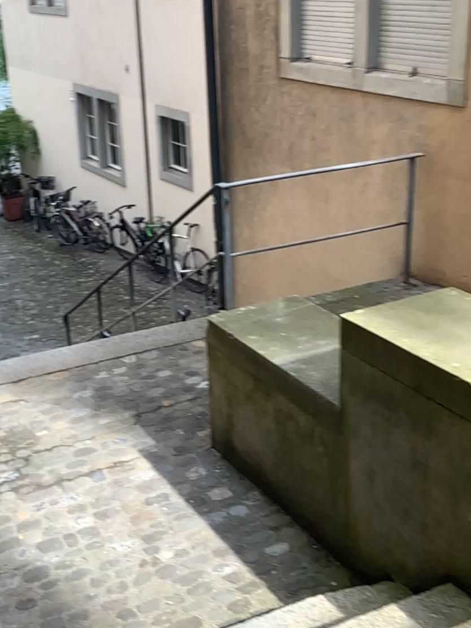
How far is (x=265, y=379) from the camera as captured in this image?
11.7ft

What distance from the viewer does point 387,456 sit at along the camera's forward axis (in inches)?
119

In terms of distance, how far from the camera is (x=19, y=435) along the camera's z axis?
4.43m

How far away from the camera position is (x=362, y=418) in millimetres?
3097

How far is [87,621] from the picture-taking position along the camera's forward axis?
314 centimetres

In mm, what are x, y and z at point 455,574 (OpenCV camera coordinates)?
(680, 808, 2898)

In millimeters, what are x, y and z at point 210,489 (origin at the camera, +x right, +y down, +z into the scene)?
(-111, 757, 3926)

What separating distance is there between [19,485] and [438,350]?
208 centimetres

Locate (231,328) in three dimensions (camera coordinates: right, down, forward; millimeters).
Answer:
(-19, 65, 3911)

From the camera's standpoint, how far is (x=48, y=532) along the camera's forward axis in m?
3.66

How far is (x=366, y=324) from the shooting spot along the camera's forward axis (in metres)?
2.96

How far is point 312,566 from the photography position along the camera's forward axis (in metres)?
3.38

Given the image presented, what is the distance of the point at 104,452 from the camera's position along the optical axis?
14.0 ft
